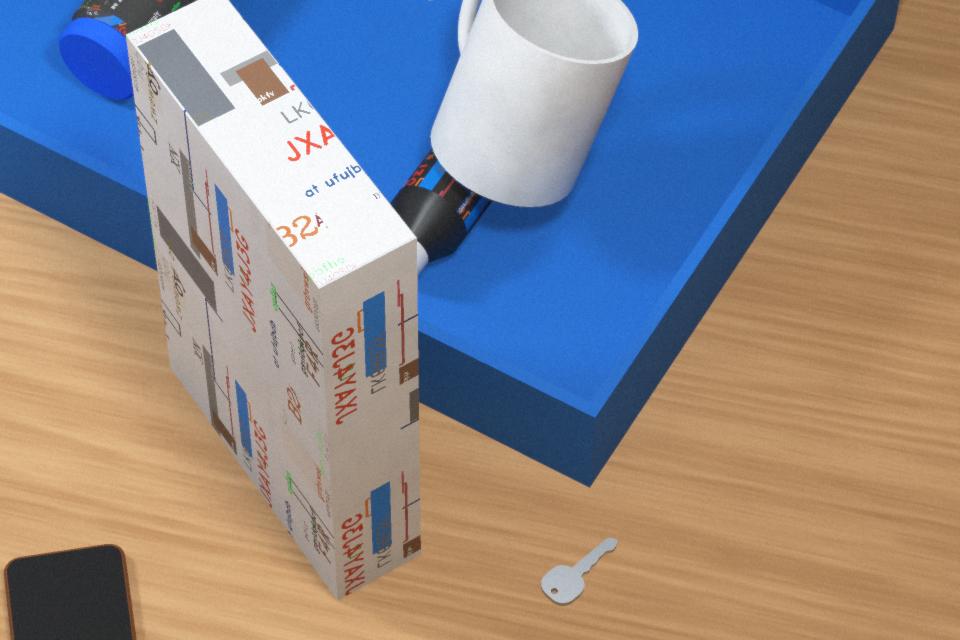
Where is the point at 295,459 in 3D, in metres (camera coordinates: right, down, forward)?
(-0.100, 0.075, 1.643)

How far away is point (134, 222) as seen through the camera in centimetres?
180.5

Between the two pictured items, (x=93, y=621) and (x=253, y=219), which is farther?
(x=93, y=621)

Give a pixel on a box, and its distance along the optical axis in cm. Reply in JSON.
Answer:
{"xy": [283, 291], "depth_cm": 151.1}

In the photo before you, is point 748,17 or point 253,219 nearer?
point 253,219

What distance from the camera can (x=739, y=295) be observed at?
6.002ft

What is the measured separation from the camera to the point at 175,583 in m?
1.713

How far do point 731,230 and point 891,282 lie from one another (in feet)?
0.379

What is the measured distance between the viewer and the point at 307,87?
6.276ft

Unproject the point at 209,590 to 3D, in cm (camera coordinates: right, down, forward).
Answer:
(-15.2, 15.2, 171.1)

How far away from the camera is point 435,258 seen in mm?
1815

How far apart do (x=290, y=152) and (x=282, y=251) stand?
0.176 ft

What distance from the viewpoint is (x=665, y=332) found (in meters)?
1.751

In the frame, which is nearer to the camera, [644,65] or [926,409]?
[926,409]

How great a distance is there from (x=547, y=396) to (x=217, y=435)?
0.670 ft

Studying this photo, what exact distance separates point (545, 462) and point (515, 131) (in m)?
0.192

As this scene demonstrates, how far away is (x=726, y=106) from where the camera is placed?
1908 mm

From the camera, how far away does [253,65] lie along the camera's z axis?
1532 millimetres
